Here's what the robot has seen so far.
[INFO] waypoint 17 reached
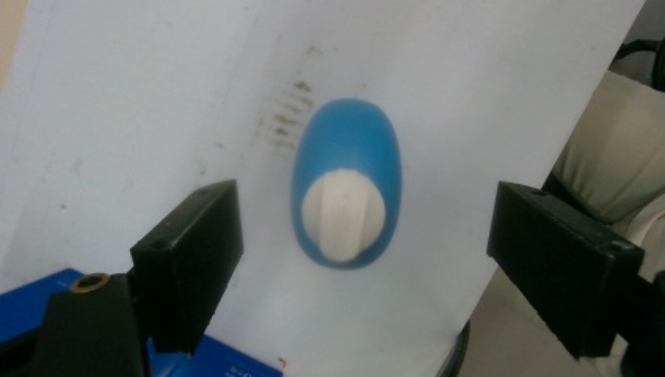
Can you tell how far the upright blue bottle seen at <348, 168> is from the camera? about 14.0 cm
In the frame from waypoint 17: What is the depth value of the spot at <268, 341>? about 34.4 cm
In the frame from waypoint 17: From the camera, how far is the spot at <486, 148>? about 30.9 cm
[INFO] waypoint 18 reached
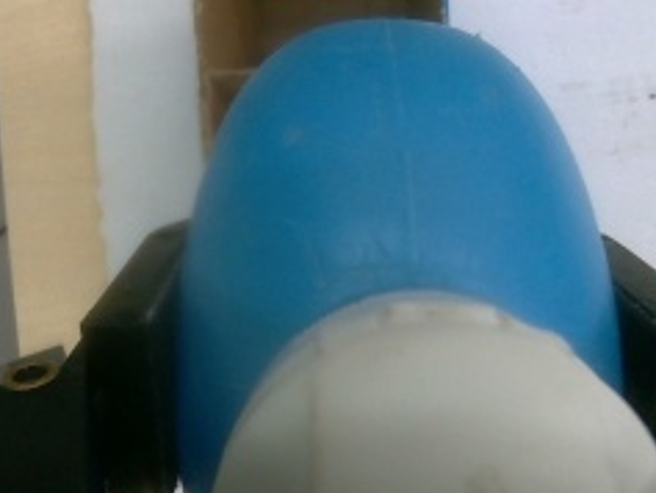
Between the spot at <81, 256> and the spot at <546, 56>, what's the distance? about 35.2 cm
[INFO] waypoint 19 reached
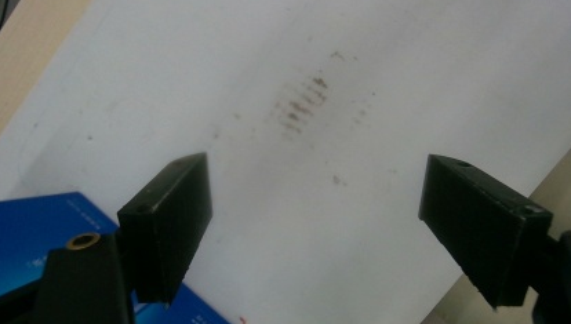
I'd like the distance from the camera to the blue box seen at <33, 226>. about 26.1 cm
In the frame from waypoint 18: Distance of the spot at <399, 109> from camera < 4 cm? no
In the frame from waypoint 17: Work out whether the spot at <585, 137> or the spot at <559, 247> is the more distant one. the spot at <585, 137>
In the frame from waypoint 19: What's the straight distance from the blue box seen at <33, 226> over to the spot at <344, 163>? about 29.2 cm
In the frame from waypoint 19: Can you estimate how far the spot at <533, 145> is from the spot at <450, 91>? about 9.7 cm
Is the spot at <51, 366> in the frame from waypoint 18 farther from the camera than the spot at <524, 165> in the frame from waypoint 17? no
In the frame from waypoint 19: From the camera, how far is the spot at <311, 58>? about 31.4 cm
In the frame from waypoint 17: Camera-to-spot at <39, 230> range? about 34.2 cm
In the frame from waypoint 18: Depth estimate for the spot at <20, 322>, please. about 44.6 cm
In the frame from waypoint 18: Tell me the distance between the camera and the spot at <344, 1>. about 39.5 cm
